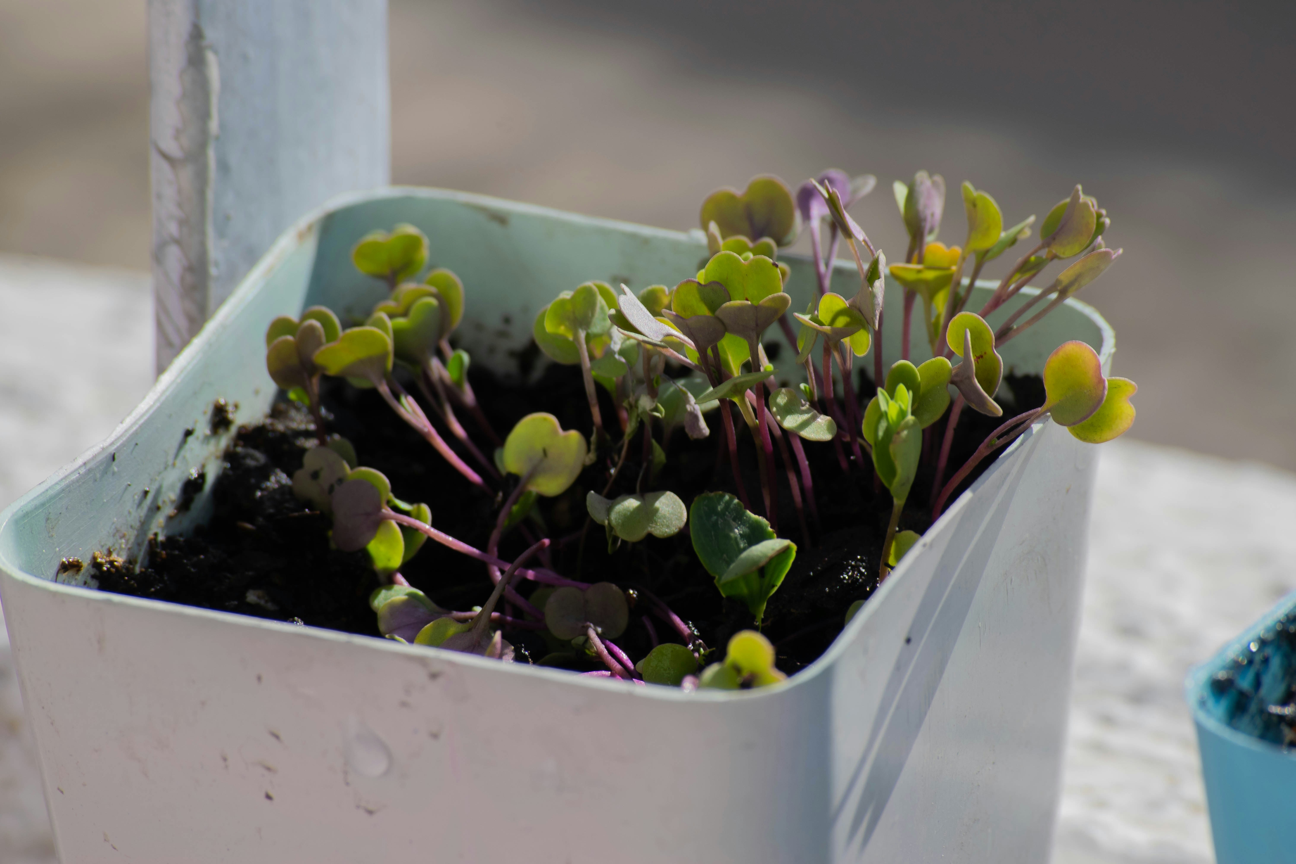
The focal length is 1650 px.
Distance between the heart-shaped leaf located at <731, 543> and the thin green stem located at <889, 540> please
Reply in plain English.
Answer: Straight-line distance, the heart-shaped leaf located at <731, 543> to the thin green stem located at <889, 540>: 0.7 inches.
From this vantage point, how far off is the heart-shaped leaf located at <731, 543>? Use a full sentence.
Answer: Relative to the camera, the heart-shaped leaf located at <731, 543> sits at a depth of 6.8 inches.
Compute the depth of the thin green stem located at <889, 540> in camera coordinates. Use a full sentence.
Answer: The estimated depth of the thin green stem located at <889, 540> from the camera is 6.9 inches.
